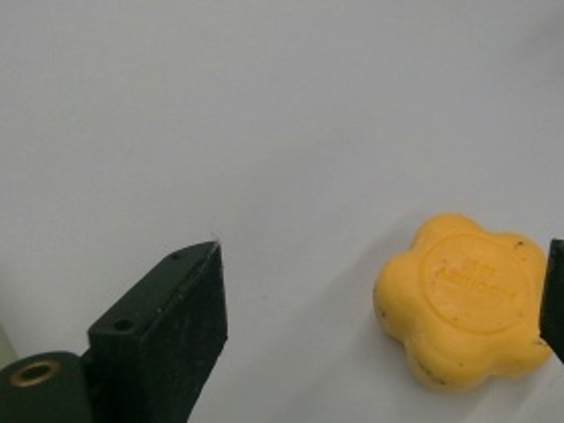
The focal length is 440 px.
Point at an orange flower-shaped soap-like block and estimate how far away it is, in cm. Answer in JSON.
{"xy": [464, 301], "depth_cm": 14.7}
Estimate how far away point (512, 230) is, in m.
0.202
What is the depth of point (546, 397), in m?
0.163
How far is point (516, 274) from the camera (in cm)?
15.3
